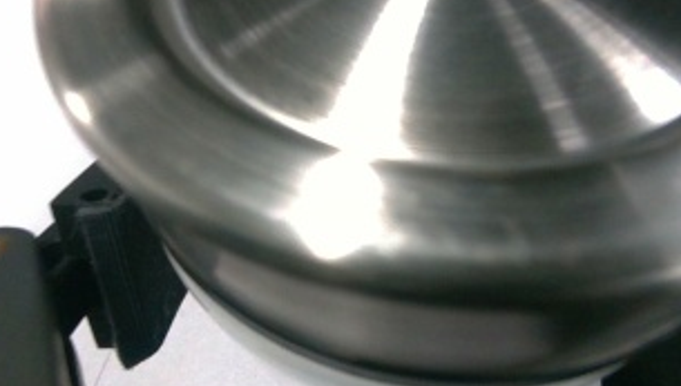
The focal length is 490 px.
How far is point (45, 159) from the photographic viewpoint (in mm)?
247

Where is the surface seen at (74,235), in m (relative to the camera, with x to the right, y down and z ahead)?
(-0.042, 0.007, 0.079)

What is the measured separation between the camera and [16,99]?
267 millimetres

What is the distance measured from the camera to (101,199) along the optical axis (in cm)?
8.1

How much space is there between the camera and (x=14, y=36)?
291mm

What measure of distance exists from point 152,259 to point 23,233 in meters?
0.019

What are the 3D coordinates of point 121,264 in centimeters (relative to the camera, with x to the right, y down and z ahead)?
(-3.5, 1.1, 7.9)

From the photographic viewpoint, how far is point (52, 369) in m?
0.056

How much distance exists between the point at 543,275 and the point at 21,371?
2.30 inches

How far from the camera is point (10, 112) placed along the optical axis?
262 millimetres

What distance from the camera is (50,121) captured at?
10.22 inches

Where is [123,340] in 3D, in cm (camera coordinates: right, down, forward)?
(-3.7, 2.5, 8.5)

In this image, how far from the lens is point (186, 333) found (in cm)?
20.6

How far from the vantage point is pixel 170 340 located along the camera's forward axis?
0.672 ft
